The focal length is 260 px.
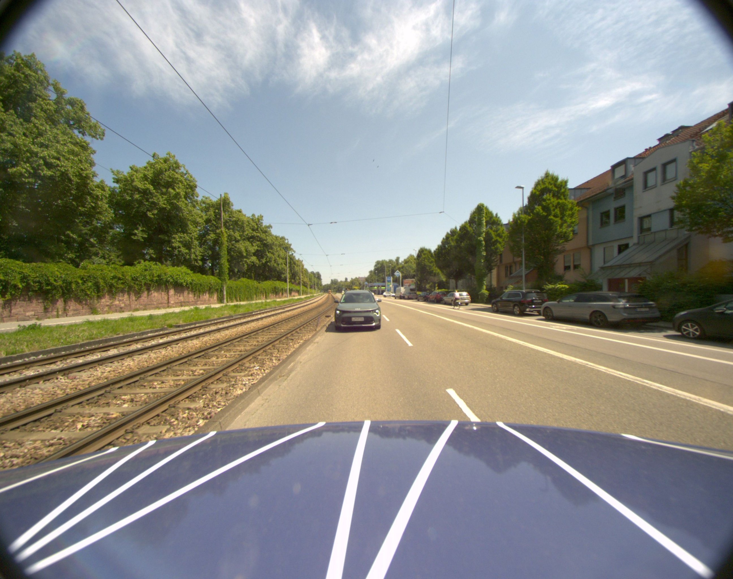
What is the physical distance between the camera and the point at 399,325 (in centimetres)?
1212

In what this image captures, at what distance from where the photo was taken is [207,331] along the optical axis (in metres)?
11.6

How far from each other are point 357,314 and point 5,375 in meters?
8.16

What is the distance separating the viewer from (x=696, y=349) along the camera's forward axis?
24.7 ft

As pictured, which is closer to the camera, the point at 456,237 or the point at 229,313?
the point at 229,313

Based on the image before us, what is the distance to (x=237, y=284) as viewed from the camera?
107 feet

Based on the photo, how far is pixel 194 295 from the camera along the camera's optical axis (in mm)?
24598

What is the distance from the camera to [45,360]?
6411 mm

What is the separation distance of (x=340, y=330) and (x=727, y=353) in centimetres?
1143

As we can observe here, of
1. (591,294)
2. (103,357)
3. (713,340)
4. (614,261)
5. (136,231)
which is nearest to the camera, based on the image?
(103,357)

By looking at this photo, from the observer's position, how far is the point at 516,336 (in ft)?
29.6

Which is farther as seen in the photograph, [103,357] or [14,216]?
[14,216]

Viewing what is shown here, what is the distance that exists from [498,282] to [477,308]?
15388 mm

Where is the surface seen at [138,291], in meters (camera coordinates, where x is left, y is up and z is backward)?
(16.28, 0.09, -18.22)

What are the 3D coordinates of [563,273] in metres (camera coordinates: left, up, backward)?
(-18.33, 1.80, -24.14)

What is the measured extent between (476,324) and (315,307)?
61.9ft

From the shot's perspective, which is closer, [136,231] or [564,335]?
[564,335]

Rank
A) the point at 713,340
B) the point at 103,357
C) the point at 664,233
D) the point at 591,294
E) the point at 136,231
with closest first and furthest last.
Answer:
the point at 103,357
the point at 713,340
the point at 664,233
the point at 591,294
the point at 136,231

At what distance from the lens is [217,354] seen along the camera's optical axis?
284 inches

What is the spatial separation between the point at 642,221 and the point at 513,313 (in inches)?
368

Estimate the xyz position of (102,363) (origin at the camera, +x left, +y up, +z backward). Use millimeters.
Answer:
(6598, -1767, -6389)

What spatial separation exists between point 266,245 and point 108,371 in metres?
46.1

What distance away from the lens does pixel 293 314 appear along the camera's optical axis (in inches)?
756
